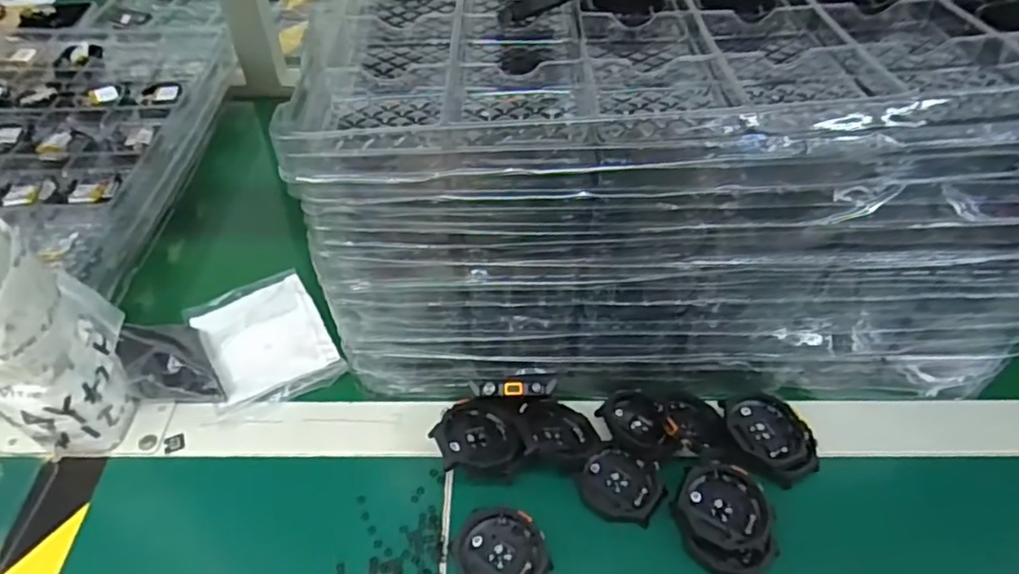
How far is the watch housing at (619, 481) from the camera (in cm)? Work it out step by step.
Opposite edges: (580, 471), (659, 501)
Actual size ~ 5.1 cm
Apparent size = sqrt((659 - 580)**2 + (501 - 471)**2) = 85 px
Focal length ~ 630 px
Distance = focal length * actual size / apparent size = 630 * 5.1 / 85 = 37.8 cm
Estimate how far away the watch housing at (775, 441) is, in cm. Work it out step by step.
Opposite edges: (742, 396), (791, 486)
Actual size ~ 6.3 cm
Apparent size = sqrt((791 - 742)**2 + (486 - 396)**2) = 102 px
Distance = focal length * actual size / apparent size = 630 * 6.3 / 102 = 38.9 cm
